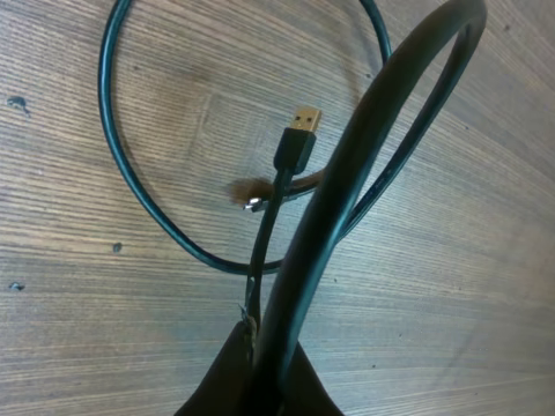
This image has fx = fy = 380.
Query: Which is closest to the camera between point (4, 237) and point (517, 314)?
Result: point (4, 237)
Query: Give the depth of point (20, 398) relative to the camera. (Unit: centimeters)
Result: 19.3
Query: Now determine: point (165, 239) or point (31, 171), which is farther from the camera?
Result: point (165, 239)
Query: Measure point (4, 237) to point (517, 314), straight line. (Unit: centimeters)
Result: 54.2
Query: From where this photo was taken, how far away is point (280, 331)? (Unit: centimeters)
Result: 6.5
Query: What distance is there between point (20, 398) and point (31, 171)? (Unit: centimeters)
Result: 12.4
Query: How far away from the viewer does point (380, 116) sit? (Unit: centimeters)
Result: 6.3
